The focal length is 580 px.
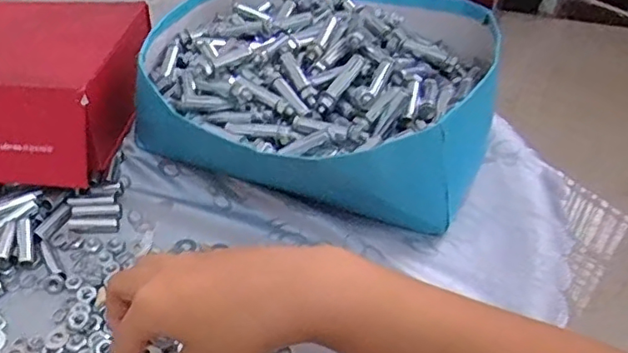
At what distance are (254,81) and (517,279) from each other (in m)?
0.241

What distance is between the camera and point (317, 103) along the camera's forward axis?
46.0 centimetres

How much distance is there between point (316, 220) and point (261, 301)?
0.174 metres

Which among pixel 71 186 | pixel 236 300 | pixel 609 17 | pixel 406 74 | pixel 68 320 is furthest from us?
pixel 609 17

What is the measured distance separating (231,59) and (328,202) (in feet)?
0.457

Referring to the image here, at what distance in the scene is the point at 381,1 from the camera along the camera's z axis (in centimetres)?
60.4

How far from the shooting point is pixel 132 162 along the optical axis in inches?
20.03

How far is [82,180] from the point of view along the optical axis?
448 millimetres

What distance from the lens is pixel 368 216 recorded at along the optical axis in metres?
0.459

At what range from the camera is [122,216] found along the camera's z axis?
0.455m

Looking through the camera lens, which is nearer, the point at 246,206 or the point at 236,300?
the point at 236,300

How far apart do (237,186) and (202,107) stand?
72 mm

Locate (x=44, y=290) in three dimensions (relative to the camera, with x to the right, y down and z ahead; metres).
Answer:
(-0.193, 0.082, 0.392)

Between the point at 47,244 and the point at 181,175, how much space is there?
128 millimetres

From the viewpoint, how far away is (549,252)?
17.65 inches

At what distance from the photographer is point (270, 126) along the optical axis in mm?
432

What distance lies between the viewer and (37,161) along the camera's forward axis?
1.456 feet

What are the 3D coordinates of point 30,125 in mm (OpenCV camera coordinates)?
(-222, -41, 434)

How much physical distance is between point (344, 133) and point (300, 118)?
0.119 ft

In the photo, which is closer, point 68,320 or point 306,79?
point 68,320

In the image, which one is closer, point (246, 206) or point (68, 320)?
point (68, 320)

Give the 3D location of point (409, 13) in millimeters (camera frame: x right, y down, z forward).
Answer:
(89, -156, 592)

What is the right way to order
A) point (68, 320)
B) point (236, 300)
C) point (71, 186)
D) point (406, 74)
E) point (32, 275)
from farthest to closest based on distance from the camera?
1. point (406, 74)
2. point (71, 186)
3. point (32, 275)
4. point (68, 320)
5. point (236, 300)
